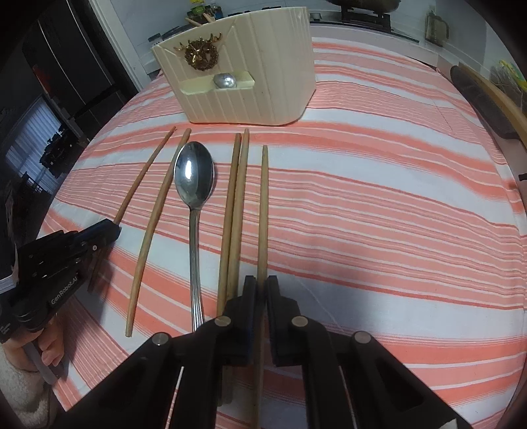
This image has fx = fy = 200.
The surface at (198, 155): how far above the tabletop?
20 mm

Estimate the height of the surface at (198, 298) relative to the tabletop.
0 mm

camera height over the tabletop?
125 mm

